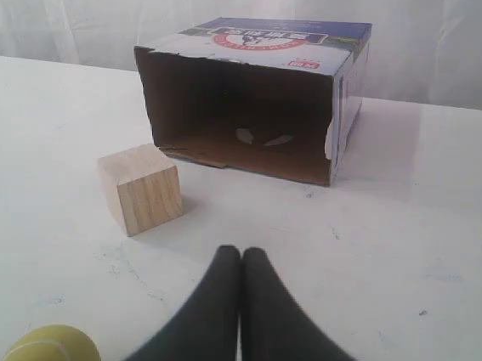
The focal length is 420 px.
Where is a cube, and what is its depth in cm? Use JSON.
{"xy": [138, 176], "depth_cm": 38.8}
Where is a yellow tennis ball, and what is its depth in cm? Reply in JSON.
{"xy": [53, 357], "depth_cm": 23.8}
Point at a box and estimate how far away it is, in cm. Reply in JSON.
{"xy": [252, 95], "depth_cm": 68.7}
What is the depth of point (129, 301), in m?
0.342
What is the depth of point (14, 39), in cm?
108.6
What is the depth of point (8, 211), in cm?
45.6
